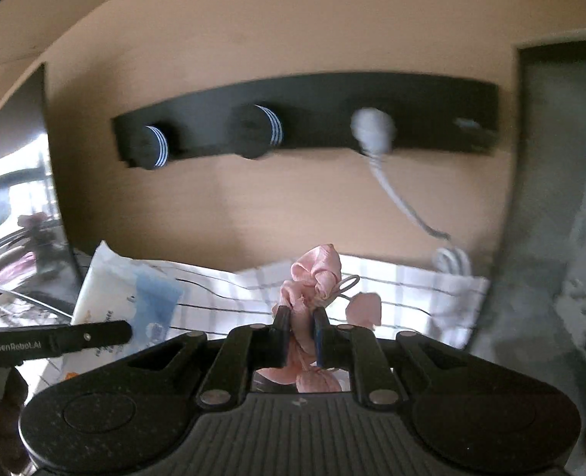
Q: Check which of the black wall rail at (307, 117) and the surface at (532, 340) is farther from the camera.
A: black wall rail at (307, 117)
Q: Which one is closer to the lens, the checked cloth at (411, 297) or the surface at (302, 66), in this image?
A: surface at (302, 66)
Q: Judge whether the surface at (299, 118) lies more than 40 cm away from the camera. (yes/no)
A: No
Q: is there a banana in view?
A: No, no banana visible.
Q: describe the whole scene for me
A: A black gripper is in the foreground, with a crumpled pink item at its jaws. Behind it are a white checked cloth, a white and light-blue item on the left, and a plain tan wall or board. A black strip with round fittings and a white plug with a cable runs across the upper part.
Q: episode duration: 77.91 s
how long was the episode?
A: The episode lasted 77.91 s.
